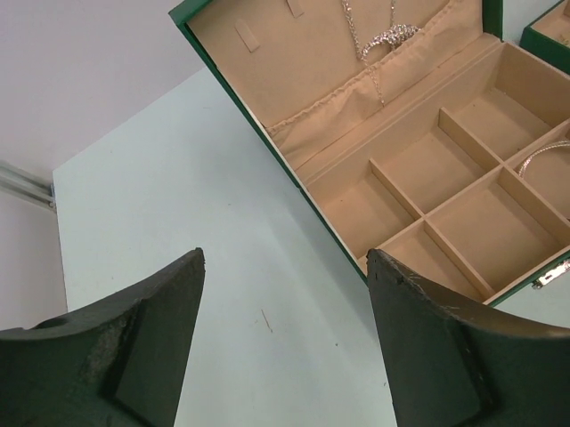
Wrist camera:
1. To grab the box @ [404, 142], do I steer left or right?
right
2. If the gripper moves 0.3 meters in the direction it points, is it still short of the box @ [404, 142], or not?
no
